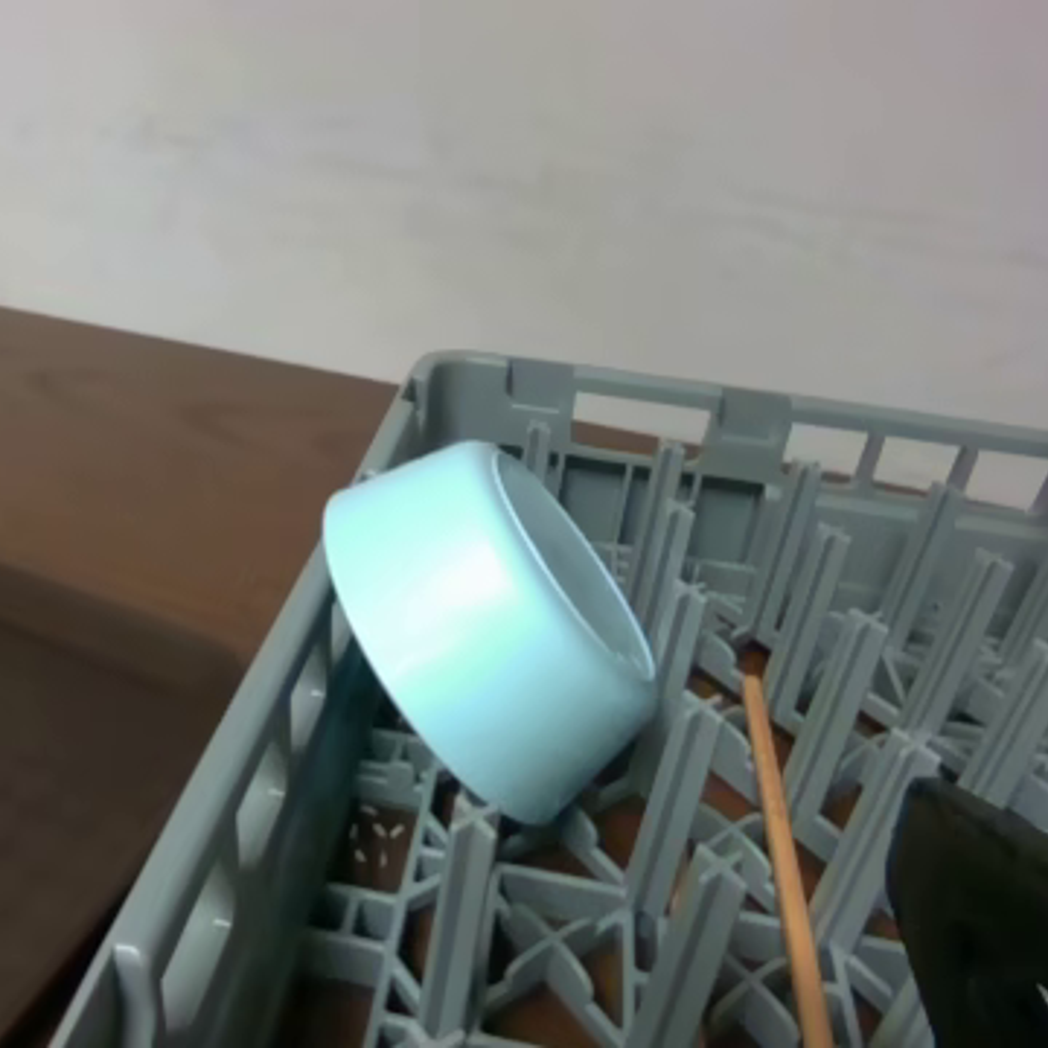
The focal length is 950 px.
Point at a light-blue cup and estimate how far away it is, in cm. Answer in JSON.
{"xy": [499, 636], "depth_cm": 23.8}
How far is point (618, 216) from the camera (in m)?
0.56
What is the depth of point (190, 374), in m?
0.64
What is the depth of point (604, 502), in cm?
44.5
